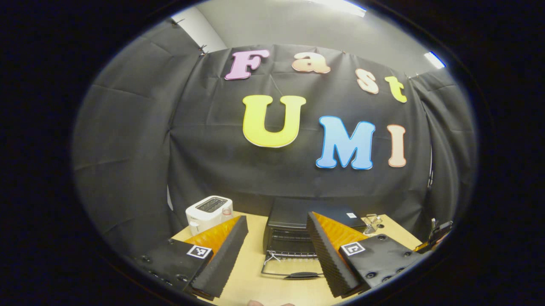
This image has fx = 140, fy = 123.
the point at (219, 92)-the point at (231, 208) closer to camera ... point at (231, 208)
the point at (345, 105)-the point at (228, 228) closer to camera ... point at (228, 228)
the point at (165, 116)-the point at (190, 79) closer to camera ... point at (165, 116)
